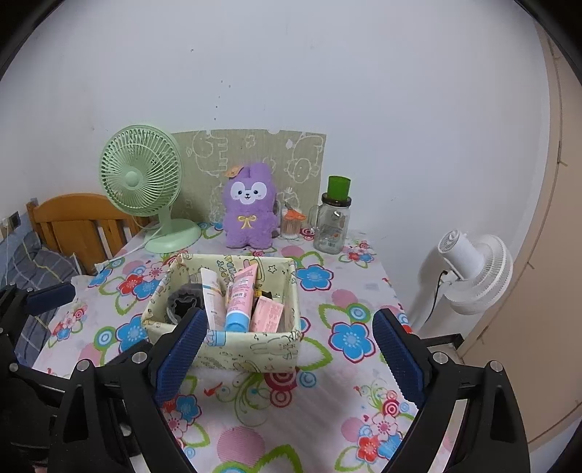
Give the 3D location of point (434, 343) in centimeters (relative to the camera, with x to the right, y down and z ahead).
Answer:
(90.1, 58.2, 108.2)

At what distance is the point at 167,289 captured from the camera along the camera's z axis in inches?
11.56

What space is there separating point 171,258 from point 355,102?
0.626 metres

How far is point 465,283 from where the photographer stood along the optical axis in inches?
21.45

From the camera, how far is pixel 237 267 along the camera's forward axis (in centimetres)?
36.1

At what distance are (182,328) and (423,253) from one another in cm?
84.0

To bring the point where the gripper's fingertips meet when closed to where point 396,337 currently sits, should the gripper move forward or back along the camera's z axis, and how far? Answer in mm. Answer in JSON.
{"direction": "back", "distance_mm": 43}

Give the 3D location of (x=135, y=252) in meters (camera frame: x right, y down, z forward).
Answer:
(-0.416, 0.009, 0.505)

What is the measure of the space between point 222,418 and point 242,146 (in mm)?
605

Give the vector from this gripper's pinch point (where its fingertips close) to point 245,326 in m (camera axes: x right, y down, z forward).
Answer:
(-0.050, 0.049, 0.108)

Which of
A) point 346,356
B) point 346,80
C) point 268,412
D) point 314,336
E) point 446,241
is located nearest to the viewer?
point 268,412

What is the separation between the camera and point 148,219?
0.658m

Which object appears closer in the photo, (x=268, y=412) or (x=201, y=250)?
(x=268, y=412)

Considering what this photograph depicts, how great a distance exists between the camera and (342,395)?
0.836ft

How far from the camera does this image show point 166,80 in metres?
0.433

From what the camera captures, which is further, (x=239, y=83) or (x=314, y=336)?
(x=239, y=83)

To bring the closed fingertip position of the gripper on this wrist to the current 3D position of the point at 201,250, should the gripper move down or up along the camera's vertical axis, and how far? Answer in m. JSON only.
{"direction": "up", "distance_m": 0.034}

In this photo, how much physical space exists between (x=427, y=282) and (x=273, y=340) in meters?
0.822

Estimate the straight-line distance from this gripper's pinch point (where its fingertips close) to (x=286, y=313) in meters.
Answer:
0.184

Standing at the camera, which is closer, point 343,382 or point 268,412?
point 268,412

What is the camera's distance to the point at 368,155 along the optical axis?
1.853 feet

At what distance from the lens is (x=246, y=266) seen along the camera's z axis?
362 millimetres

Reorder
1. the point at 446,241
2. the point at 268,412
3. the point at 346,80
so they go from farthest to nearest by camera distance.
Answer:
1. the point at 446,241
2. the point at 346,80
3. the point at 268,412

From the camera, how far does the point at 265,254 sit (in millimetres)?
542

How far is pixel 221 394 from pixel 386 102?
0.739 m

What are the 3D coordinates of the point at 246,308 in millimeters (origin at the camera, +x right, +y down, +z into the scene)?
(-51, 71, 260)

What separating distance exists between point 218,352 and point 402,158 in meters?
0.658
